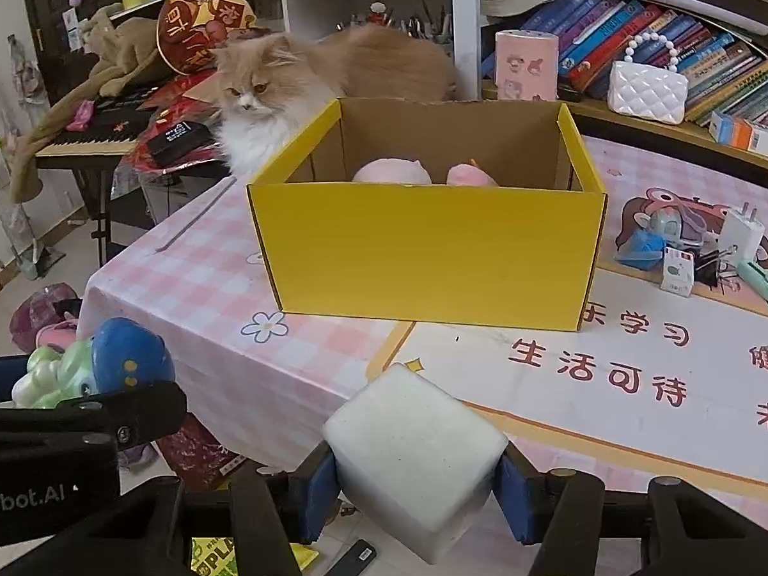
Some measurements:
[request] If a robot asked for the leftmost of the white foam cube at column 416, row 463 and the frog at column 93, row 367 picked the white foam cube at column 416, row 463, did it make a mistake?
[reply] Yes.
[request] If this photo were rotated 180 degrees, which would then sit nearer the top edge, the frog at column 93, row 367 or the white foam cube at column 416, row 463?
[reply] The white foam cube.
[request] Would tapping the frog at column 93, row 367 from the right move it closer to the middle of the image?
[reply] No.
[request] If you spun the picture half a turn, which of the white foam cube at column 416, row 463 or the frog at column 93, row 367 would sit lower in the frame?
[reply] The frog.
